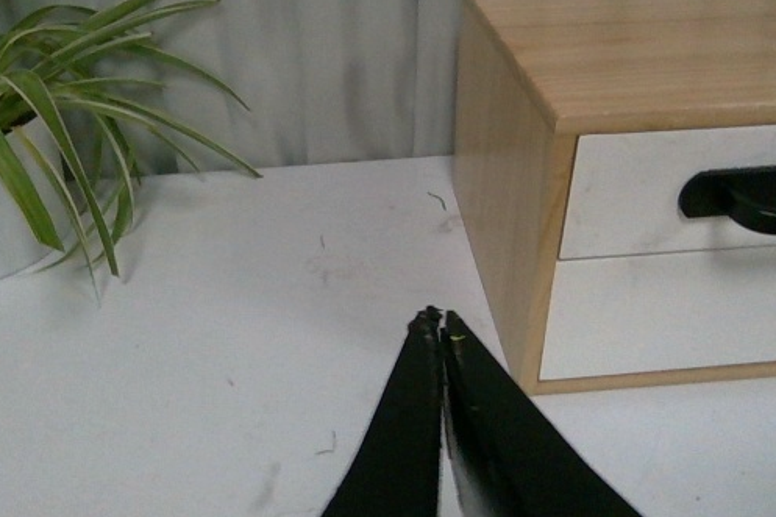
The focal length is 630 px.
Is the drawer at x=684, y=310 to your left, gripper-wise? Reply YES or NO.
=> NO
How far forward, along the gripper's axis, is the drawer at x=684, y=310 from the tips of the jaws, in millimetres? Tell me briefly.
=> 207mm in the pointing direction.
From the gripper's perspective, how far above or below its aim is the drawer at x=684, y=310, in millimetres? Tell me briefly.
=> Should be 188mm down.
